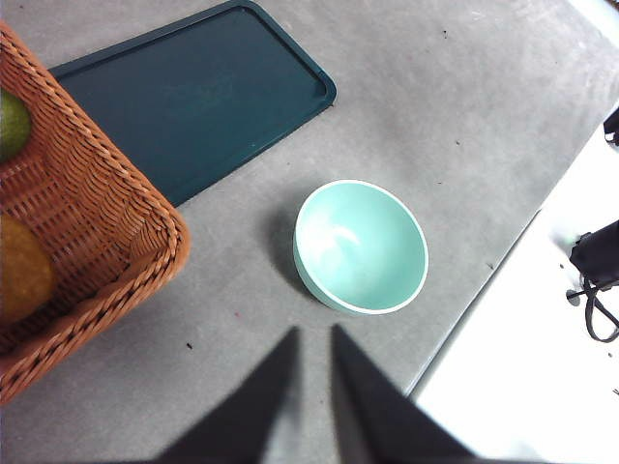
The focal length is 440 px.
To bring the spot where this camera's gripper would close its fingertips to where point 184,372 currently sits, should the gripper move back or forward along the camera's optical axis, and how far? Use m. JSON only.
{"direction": "forward", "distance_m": 0.202}

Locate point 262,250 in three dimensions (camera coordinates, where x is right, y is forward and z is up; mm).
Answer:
(-48, 389, -16)

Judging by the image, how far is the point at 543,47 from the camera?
71.5cm

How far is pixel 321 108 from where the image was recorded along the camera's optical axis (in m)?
0.481

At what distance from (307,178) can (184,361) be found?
0.208 metres

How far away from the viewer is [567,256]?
522 millimetres

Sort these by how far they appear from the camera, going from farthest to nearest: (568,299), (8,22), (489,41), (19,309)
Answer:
1. (489,41)
2. (568,299)
3. (8,22)
4. (19,309)

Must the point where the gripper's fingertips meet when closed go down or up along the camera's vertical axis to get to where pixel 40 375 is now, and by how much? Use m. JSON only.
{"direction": "down", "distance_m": 0.050}

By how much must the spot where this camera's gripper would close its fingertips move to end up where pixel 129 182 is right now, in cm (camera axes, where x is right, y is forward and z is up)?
(-13.1, 18.2, 6.5)

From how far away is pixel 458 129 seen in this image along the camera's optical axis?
0.555m

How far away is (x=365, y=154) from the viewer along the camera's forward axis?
1.581ft

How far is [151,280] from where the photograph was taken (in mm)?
284

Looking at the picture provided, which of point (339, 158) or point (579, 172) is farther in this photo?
point (579, 172)

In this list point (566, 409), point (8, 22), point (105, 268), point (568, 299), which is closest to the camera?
point (105, 268)

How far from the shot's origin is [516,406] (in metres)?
0.413

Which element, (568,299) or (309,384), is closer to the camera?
(309,384)

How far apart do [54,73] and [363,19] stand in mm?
378

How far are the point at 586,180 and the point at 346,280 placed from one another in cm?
40.9

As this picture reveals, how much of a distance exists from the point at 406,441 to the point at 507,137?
585 millimetres

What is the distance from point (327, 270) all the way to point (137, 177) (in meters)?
0.182

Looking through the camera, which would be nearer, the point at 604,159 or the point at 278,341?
the point at 278,341

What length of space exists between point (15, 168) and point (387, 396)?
1.168ft

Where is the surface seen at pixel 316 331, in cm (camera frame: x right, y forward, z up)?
(0.0, 37.7, -8.5)

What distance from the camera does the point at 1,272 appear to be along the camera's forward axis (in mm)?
263

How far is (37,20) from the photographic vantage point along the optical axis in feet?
1.330

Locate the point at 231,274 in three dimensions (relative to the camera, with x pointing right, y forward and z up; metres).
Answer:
(-0.072, 0.370, -0.035)

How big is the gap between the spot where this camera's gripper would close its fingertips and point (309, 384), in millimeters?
250
